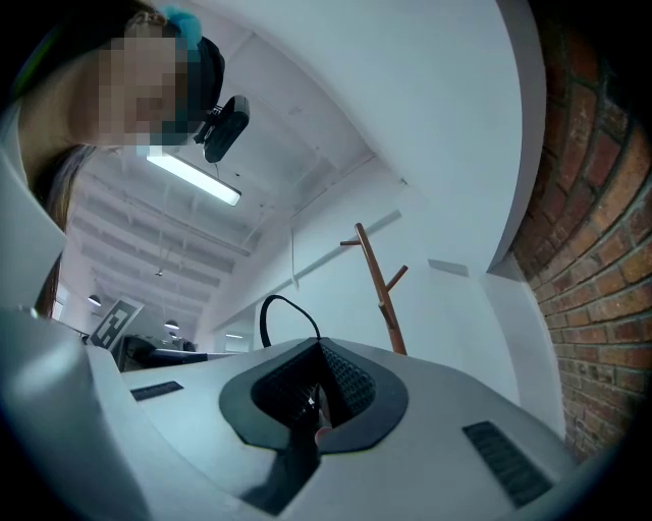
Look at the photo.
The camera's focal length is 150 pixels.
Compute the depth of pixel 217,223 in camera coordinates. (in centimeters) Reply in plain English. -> Measured from the camera, pixel 217,223 is 229.0 cm away.
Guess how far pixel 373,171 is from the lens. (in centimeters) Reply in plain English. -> From where the picture was taken, pixel 373,171 is about 142.0 cm away.
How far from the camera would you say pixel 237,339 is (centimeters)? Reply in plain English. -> The range from the camera to pixel 237,339 is 361.5 cm.
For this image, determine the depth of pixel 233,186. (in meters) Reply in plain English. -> Looking through the camera, pixel 233,186 is about 1.814 m away.
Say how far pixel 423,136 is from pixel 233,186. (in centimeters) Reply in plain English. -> The 3D distance between pixel 423,136 and pixel 233,186 comes to 221.8 cm.
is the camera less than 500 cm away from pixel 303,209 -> Yes.
